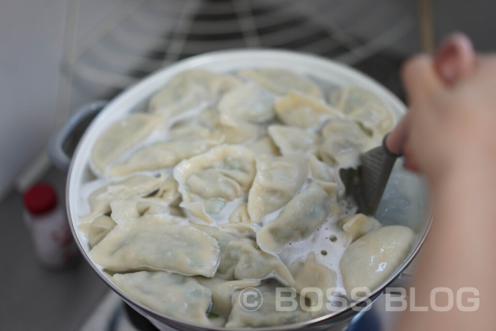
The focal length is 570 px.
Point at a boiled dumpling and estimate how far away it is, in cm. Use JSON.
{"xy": [158, 247], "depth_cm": 37.8}
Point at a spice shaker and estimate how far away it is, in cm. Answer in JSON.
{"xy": [49, 227], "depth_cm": 49.8}
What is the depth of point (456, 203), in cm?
25.7
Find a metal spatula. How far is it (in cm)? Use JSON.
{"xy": [369, 178], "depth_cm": 38.4}
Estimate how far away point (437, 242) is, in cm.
26.0
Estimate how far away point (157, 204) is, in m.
0.403
